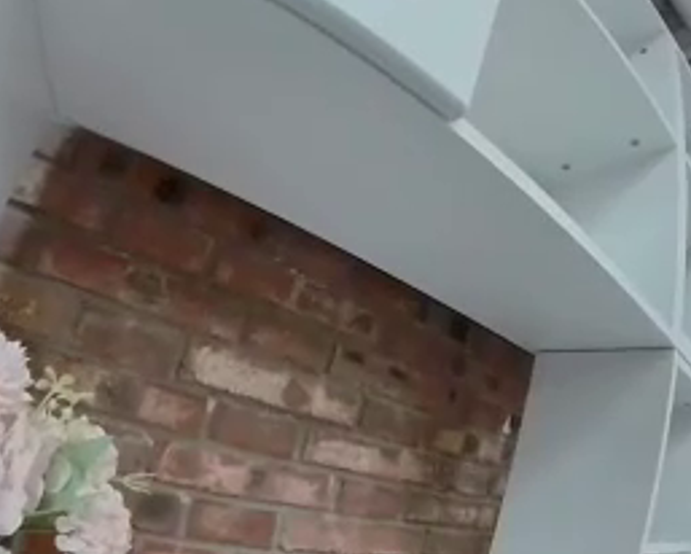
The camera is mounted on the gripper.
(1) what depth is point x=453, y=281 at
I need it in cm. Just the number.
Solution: 47.5
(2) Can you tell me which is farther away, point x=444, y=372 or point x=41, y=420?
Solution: point x=444, y=372
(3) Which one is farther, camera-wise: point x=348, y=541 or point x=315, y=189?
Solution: point x=348, y=541
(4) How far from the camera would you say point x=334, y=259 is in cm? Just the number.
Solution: 56.6
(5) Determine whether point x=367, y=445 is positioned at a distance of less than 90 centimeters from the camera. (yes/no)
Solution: yes
